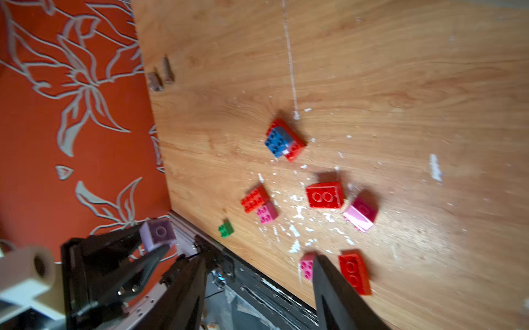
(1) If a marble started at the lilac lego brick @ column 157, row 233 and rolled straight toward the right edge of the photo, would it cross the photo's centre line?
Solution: Yes.
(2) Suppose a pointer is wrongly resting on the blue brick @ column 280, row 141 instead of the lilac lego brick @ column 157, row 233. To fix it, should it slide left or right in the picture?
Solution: Left.
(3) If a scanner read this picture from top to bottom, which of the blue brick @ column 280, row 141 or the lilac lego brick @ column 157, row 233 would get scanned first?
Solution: The blue brick.
